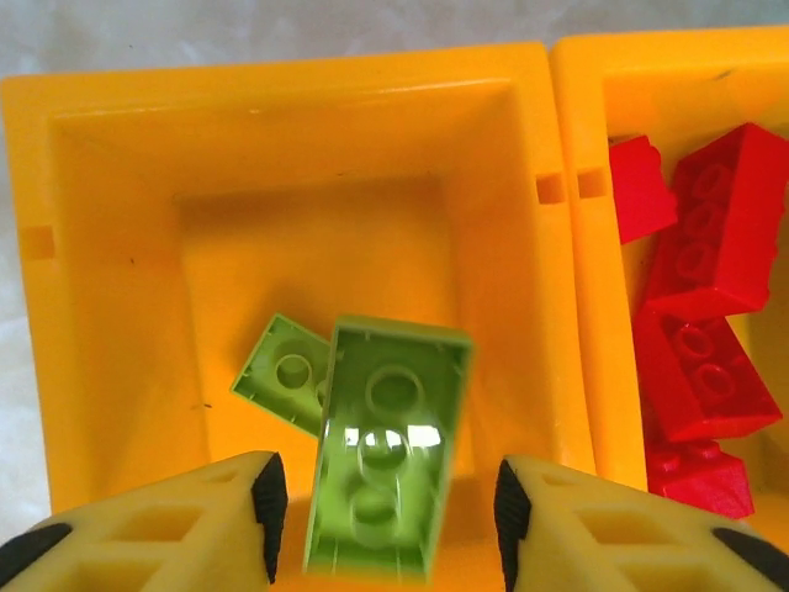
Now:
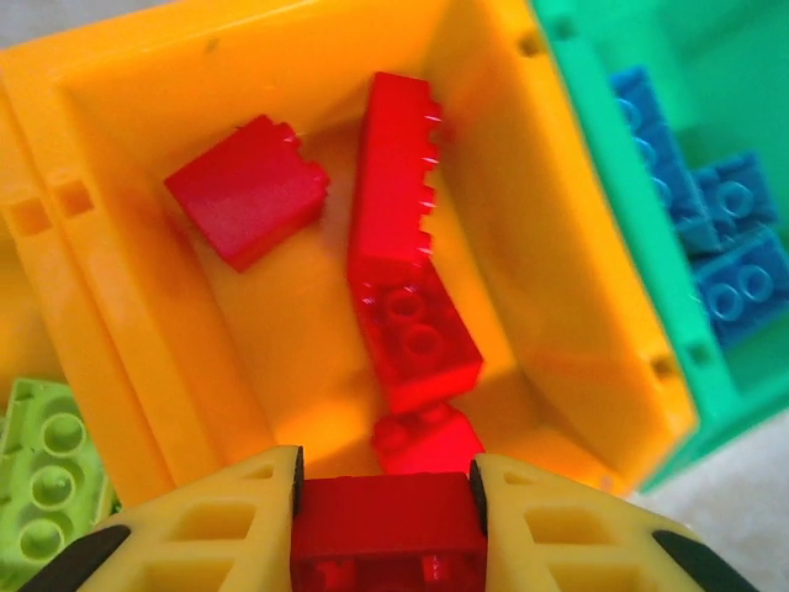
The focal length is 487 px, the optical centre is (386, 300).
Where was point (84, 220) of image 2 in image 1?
[594, 203]
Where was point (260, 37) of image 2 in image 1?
[755, 75]
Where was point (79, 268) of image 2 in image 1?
[576, 244]
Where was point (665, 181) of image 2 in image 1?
out of view
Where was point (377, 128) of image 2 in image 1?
[744, 175]
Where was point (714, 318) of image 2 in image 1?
out of view
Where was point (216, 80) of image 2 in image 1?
[675, 101]
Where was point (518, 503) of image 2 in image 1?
on the gripper
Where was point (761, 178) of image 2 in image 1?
out of view
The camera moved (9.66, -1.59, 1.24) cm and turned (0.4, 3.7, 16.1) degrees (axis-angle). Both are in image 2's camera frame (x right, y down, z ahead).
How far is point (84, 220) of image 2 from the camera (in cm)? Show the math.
Match in image 1: (594, 203)
Lens distortion: small
Corrected for the turn = (594, 203) rotated by (-0.4, -3.7, -16.1) degrees = (524, 160)
Shift in x = 524 - 84 = 440 px
Pixels from centre = 524 - 386 = 138 px
Depth = (focal length * move right - pixels from centre * move ahead) / shift = (487 * 9.66 - 138 * 1.24) / 440 = (4704.42 - 171.12) / 440 = 4533.3 / 440 = 10.3 cm
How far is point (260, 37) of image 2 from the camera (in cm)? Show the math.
Match in image 1: (755, 75)
Lens distortion: small
Corrected for the turn = (755, 75) rotated by (-0.4, -3.7, -16.1) degrees = (635, 3)
Shift in x = 635 - 260 = 375 px
Pixels from centre = 635 - 386 = 249 px
Depth = (focal length * move right - pixels from centre * move ahead) / shift = (487 * 9.66 - 249 * 1.24) / 375 = (4704.42 - 308.76) / 375 = 4395.66 / 375 = 11.7 cm
